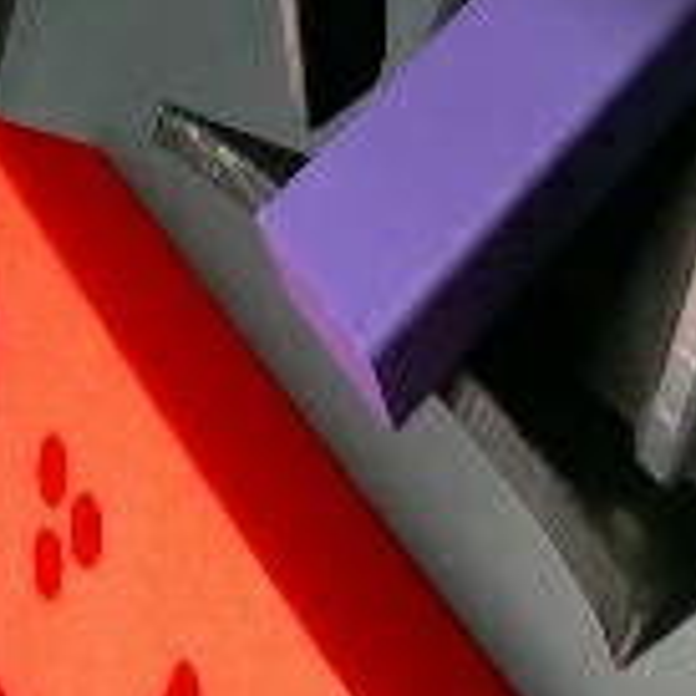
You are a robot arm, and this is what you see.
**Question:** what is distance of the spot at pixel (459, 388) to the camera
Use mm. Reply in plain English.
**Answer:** The picture puts the spot at pixel (459, 388) at a depth of 140 mm.

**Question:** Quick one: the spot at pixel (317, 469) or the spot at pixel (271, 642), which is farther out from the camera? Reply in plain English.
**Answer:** In terms of distance to the camera, between the spot at pixel (271, 642) and the spot at pixel (317, 469) the larger belongs to the spot at pixel (317, 469).

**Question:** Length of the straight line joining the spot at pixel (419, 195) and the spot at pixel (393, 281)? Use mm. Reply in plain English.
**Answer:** The 3D distance between the spot at pixel (419, 195) and the spot at pixel (393, 281) comes to 13 mm.

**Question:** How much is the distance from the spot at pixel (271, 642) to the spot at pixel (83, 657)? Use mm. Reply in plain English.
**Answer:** The real-world distance between the spot at pixel (271, 642) and the spot at pixel (83, 657) is approximately 72 mm.

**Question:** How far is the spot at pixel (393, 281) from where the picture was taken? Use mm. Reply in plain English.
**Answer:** The camera depth at the spot at pixel (393, 281) is 125 mm.

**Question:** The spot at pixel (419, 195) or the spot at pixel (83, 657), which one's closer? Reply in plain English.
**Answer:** The spot at pixel (83, 657) and the spot at pixel (419, 195) differ in depth, and the closer of them is the spot at pixel (419, 195).

